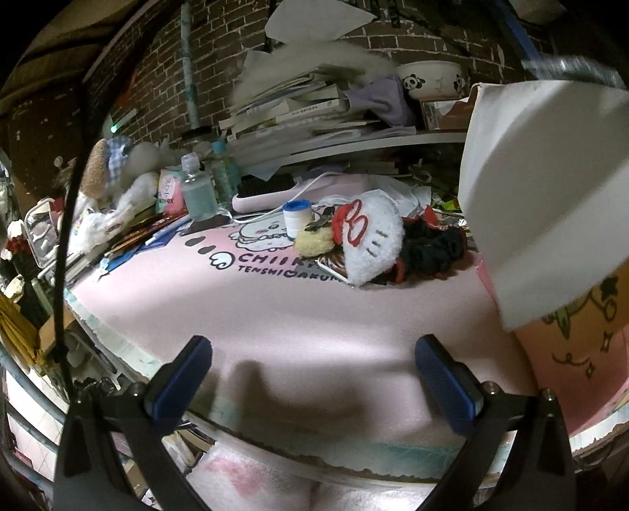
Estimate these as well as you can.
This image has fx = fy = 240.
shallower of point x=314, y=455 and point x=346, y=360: point x=314, y=455
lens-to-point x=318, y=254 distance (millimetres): 195
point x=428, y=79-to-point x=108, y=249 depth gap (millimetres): 49
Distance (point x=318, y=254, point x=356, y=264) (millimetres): 49
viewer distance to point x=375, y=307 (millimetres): 149
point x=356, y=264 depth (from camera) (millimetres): 152
